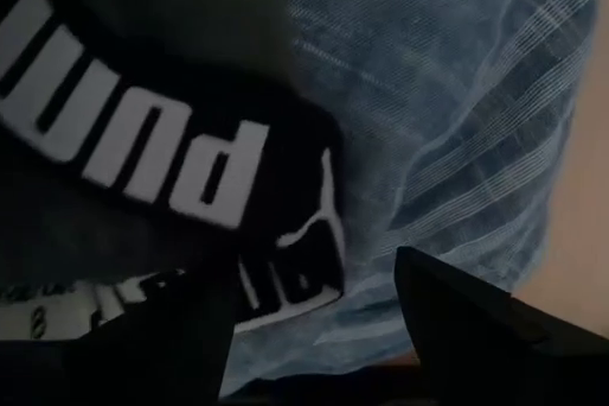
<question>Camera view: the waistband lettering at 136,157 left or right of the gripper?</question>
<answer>left</answer>
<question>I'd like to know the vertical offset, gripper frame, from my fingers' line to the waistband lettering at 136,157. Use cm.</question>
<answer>up by 3.2 cm</answer>
